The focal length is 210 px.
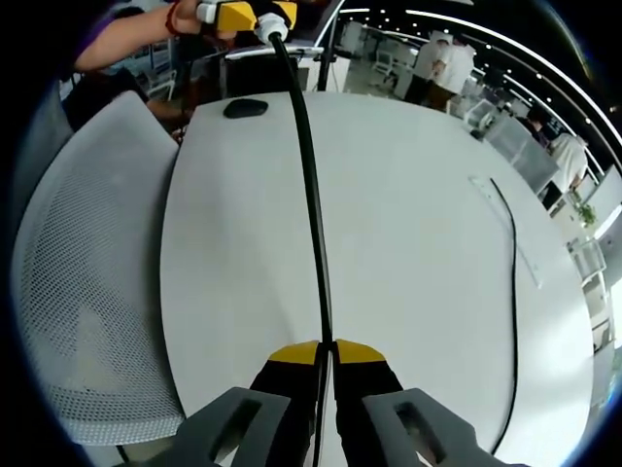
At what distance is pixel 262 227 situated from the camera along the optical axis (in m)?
0.218

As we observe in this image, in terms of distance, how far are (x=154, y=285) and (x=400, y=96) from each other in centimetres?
460.9

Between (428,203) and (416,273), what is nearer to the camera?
(416,273)

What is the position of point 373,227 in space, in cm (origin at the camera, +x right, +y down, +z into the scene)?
(6.5, -1.8, 23.9)

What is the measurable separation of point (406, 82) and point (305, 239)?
4.425m

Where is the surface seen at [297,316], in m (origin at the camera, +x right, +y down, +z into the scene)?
(-0.019, 0.065, 0.172)

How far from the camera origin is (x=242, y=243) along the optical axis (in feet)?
0.668

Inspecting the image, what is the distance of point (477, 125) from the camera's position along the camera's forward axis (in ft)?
6.205

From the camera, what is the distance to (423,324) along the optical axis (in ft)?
0.591

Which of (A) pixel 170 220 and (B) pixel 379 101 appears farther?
(B) pixel 379 101

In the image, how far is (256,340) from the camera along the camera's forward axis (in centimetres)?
15.5

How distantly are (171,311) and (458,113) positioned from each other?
3.275 meters

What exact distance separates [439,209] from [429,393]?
256mm

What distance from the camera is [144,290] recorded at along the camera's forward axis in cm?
16.3

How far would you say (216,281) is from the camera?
17.7cm

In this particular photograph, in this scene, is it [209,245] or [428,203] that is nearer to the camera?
[209,245]

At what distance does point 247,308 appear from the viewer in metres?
0.169
